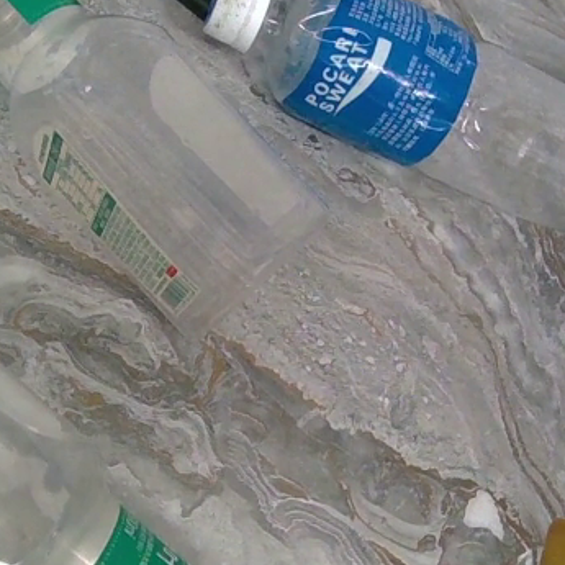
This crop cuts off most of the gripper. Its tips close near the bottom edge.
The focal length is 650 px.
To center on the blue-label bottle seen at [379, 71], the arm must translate right.
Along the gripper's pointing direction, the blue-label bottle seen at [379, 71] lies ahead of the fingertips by 21.2 centimetres.
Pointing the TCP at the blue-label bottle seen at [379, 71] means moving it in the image up.
